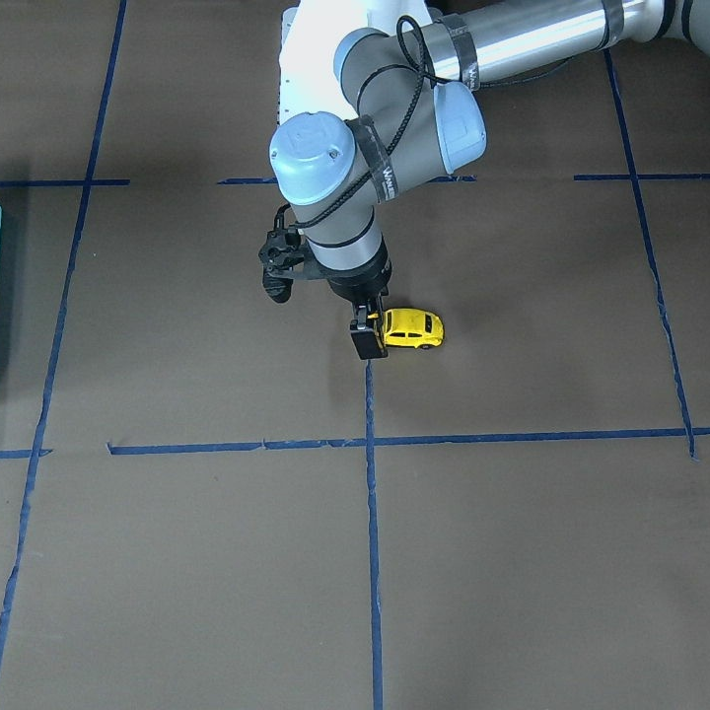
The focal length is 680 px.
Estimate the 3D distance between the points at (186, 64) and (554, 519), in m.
0.881
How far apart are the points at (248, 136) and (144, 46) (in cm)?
24.8
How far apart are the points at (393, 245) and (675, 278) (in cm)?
39.7
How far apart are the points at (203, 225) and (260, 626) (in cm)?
53.9
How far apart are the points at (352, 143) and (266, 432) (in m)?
0.384
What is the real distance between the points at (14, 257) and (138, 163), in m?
0.215
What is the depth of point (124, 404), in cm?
84.2
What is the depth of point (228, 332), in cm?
88.6
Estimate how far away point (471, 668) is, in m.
0.733
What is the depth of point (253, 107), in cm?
103.6
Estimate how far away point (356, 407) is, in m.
0.851
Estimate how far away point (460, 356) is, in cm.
88.3
